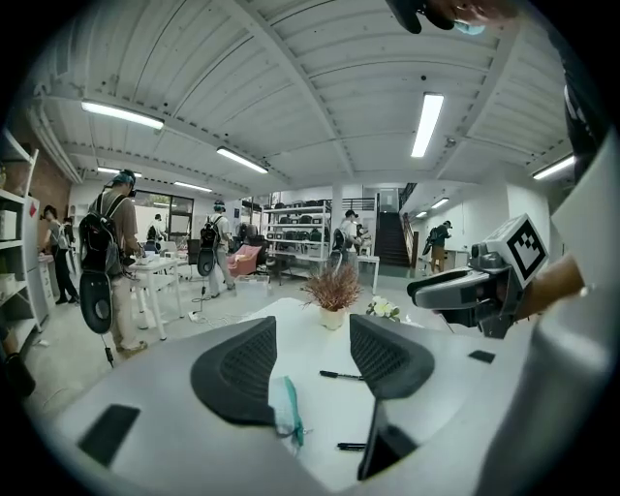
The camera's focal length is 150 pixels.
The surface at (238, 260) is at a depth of 279 centimeters.
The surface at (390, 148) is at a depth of 224 centimeters.
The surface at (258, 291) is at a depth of 248 centimeters.
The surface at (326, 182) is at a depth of 369 centimeters.
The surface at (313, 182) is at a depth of 385 centimeters.
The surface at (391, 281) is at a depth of 354 centimeters.
